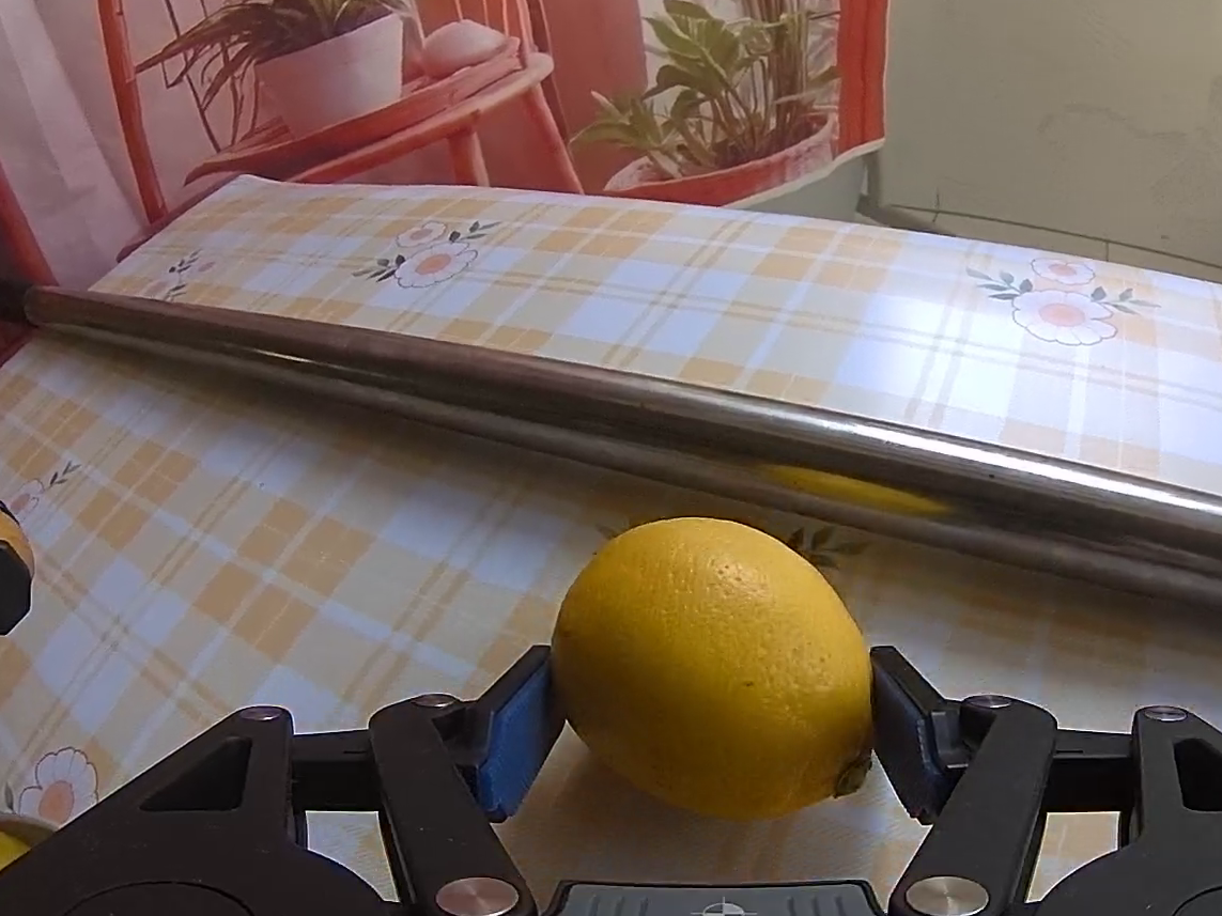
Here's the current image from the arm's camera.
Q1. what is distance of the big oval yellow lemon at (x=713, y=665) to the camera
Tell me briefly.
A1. In camera coordinates, the big oval yellow lemon at (x=713, y=665) has a depth of 11.0 cm.

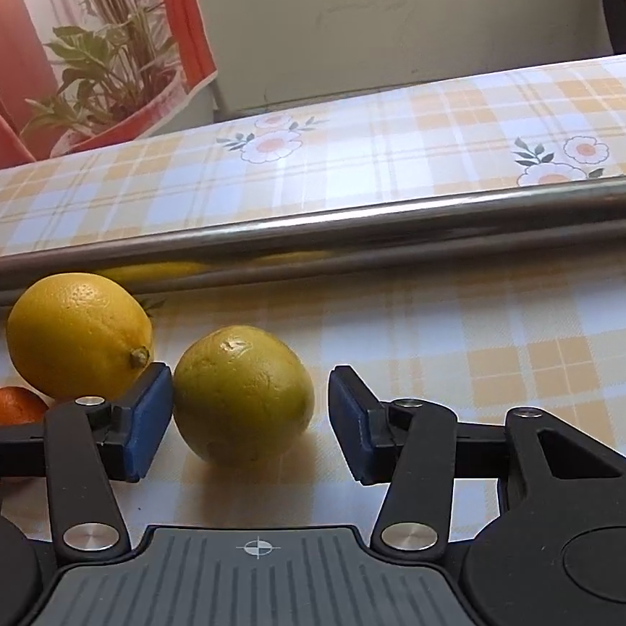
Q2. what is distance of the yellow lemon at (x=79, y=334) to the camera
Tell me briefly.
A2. In camera coordinates, the yellow lemon at (x=79, y=334) has a depth of 18.9 cm.

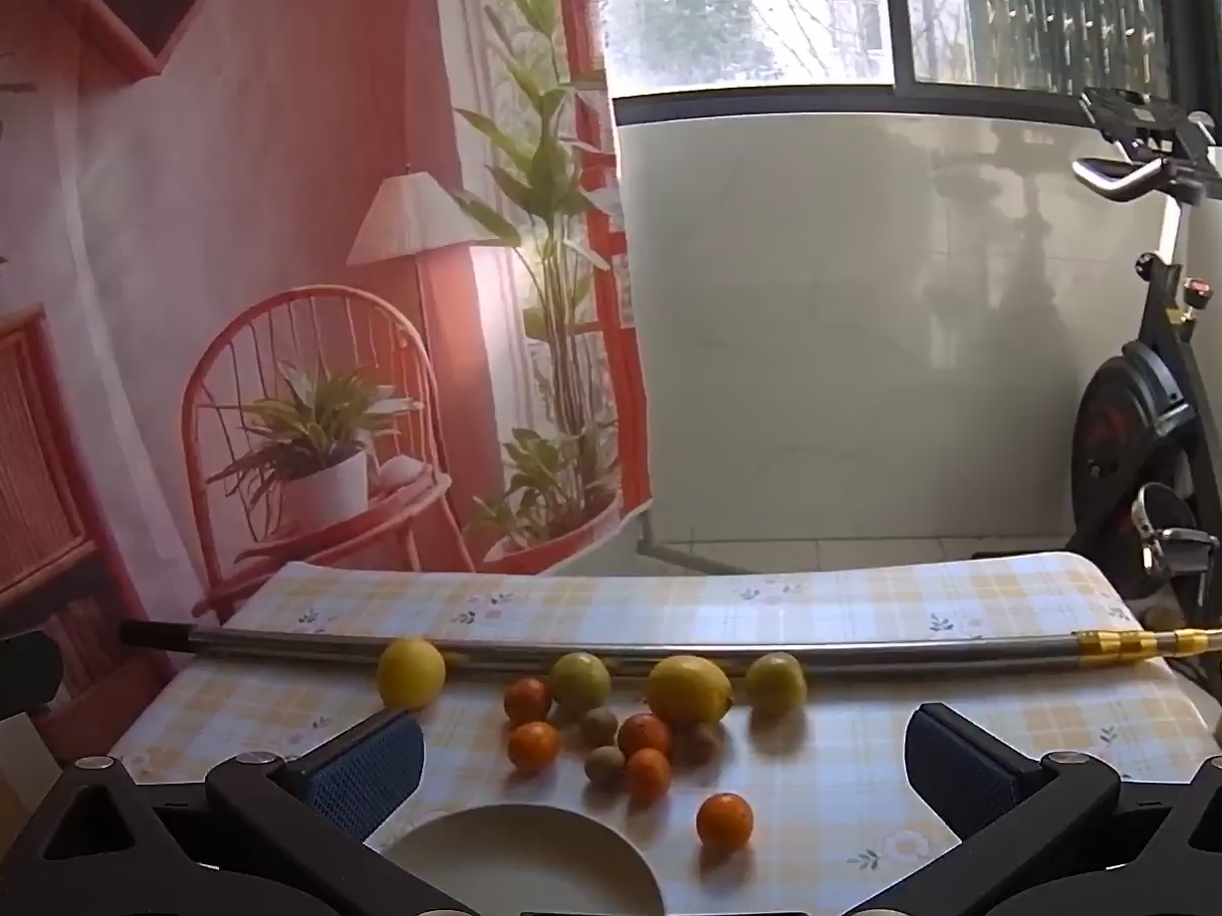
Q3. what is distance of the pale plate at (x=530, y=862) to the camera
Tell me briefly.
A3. In camera coordinates, the pale plate at (x=530, y=862) has a depth of 43.5 cm.

